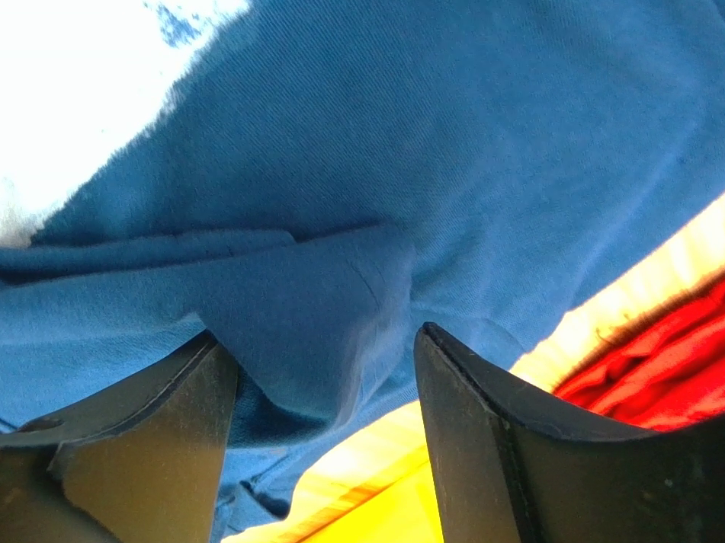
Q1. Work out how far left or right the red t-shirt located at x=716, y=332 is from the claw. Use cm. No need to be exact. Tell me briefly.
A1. Close to 19 cm to the right.

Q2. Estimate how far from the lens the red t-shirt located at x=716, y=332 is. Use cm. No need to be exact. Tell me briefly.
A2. 23 cm or so.

